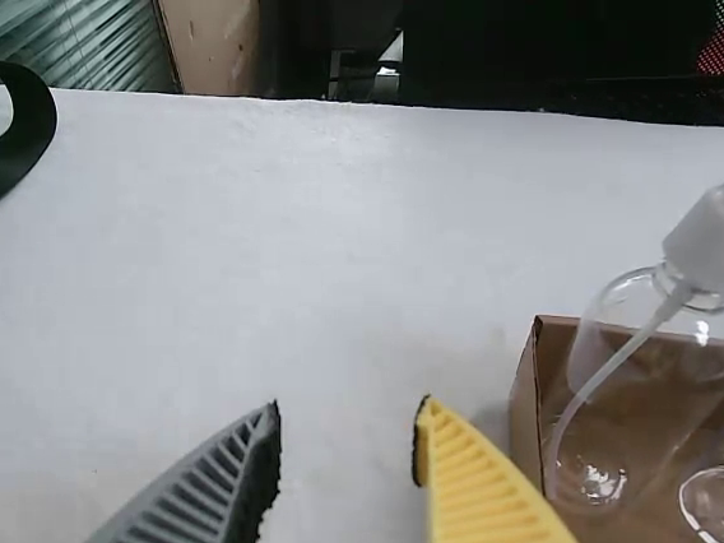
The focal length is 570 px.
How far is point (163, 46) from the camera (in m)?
0.968
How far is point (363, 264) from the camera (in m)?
0.340
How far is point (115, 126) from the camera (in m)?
0.458
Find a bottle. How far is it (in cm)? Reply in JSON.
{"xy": [645, 376], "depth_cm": 17.2}
